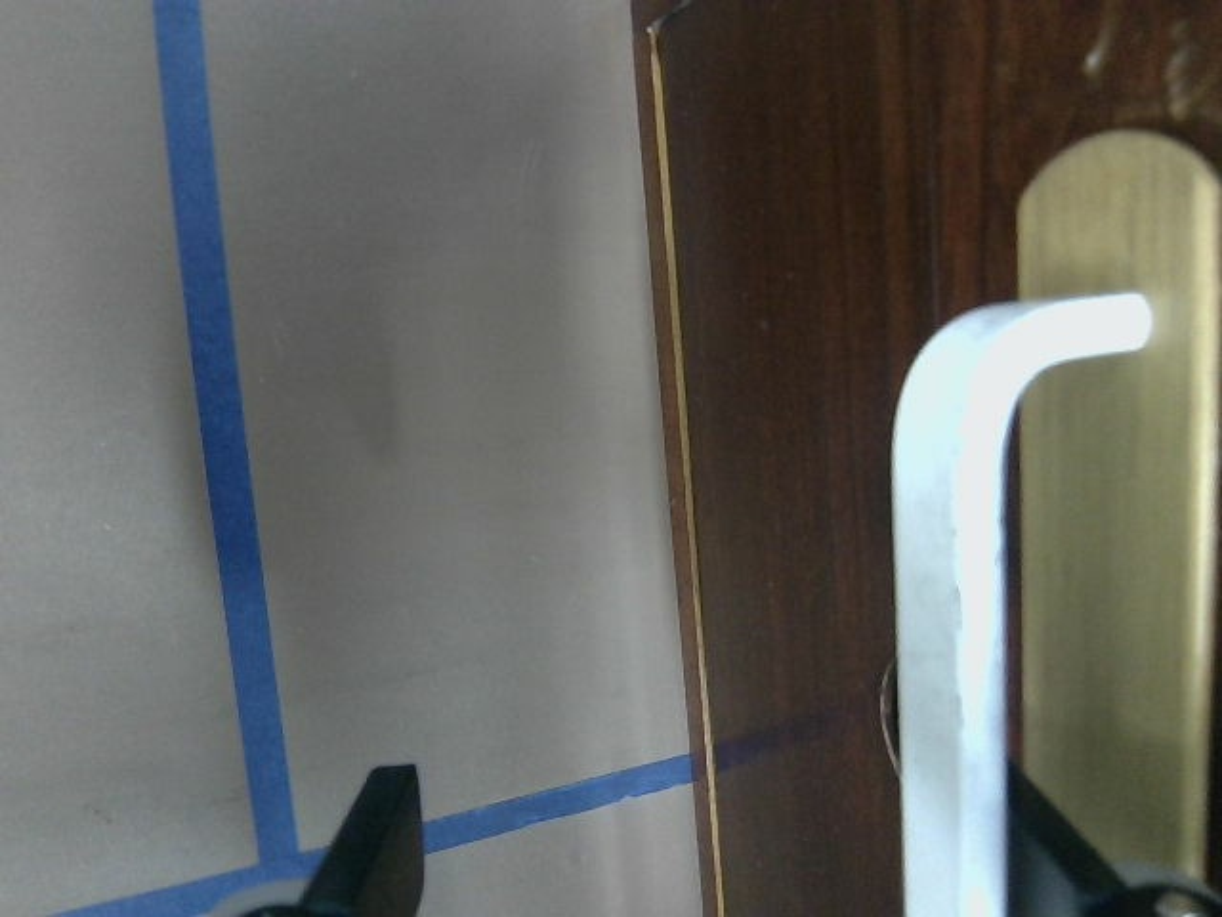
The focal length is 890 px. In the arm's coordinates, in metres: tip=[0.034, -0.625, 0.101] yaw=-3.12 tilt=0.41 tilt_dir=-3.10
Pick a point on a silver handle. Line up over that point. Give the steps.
Silver handle: at (946, 612)
Going straight down, the gripper lands at: (518, 629)
Offset right in the image ≈ 0.010 m
Offset up in the image ≈ 0.043 m
Image right, in the arm's axes = (cos(yaw), sin(yaw)) = (cos(-3.12), sin(-3.12)) = (-1.000, -0.022)
Image up, in the arm's axes = (-sin(yaw), cos(yaw)) = (0.022, -1.000)
Move = offset right × image right + offset up × image up = 0.010 × (-1.000, -0.022) + 0.043 × (0.022, -1.000) = (-0.009, -0.043) m
Goal = tip + move = (0.034, -0.625) + (-0.009, -0.043) = (0.025, -0.668) m
Length of the move = √((-0.009)² + (-0.043)²) = 0.044 m
Lined up before the move (within 0.02 m)? 0.044 ≥ 0.02, so no
